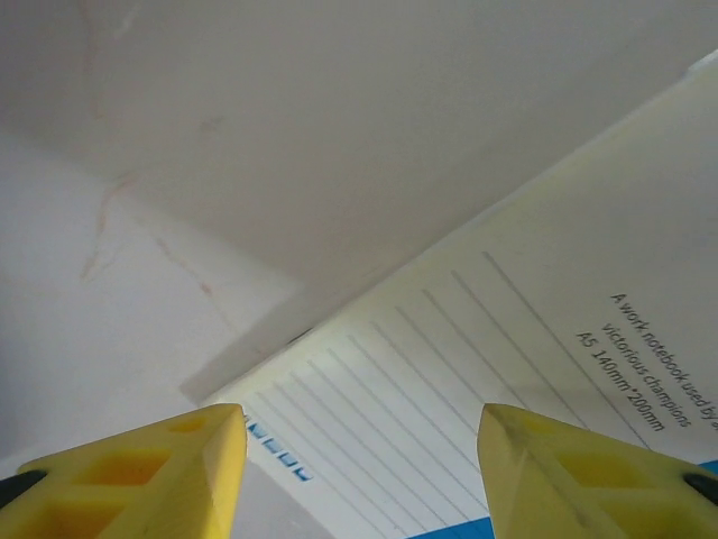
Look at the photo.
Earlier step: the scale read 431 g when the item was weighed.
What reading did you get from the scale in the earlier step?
The scale read 431 g.
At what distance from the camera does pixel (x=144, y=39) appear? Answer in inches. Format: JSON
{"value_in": 3.6}
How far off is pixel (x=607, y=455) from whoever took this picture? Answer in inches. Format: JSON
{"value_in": 2.8}
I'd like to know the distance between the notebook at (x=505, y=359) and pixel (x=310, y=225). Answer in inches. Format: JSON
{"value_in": 2.1}
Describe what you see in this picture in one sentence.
A mostly white notebook with grey lines, printed text and blue parts lies on a pale surface with reddish-brown veins, with my two yellow gripper fingers at the bottom of the view.
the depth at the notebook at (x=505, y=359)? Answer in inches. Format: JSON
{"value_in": 3.9}
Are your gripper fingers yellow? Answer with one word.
Yes
